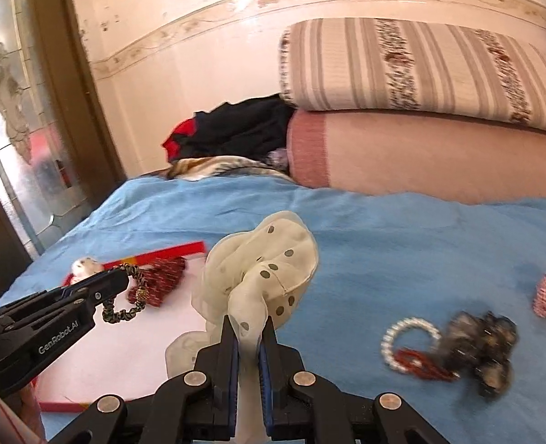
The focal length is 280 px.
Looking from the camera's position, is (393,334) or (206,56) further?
(206,56)

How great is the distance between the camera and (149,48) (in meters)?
0.901

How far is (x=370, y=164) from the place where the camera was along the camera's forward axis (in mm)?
584

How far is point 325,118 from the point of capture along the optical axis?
2.006 feet

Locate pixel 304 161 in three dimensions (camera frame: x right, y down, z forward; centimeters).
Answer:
(7.7, -14.5, 66.0)

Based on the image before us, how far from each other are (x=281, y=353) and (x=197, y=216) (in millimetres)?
514

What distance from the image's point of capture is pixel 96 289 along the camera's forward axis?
0.554ft

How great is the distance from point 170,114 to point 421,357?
1.150 metres

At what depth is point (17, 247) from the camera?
0.689 m

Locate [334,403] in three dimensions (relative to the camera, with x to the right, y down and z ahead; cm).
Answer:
(1.8, 4.9, 6.3)

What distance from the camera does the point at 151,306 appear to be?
0.346m

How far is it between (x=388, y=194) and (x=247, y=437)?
0.581 meters

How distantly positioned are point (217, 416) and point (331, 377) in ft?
0.708

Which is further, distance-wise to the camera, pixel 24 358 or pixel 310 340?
pixel 310 340

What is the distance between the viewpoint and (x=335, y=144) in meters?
0.604

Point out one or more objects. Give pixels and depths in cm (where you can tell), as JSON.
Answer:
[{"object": "dark scrunchie", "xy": [484, 346]}, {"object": "pearl bracelet", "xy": [407, 332]}, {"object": "blue bedspread", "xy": [407, 246], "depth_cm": 39.0}, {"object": "hair tie", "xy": [123, 312]}, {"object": "cream dotted scrunchie", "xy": [262, 273], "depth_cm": 12.4}, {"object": "door", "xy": [2, 96]}]

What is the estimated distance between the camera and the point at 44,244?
81.3 cm

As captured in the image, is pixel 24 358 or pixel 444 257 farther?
pixel 444 257
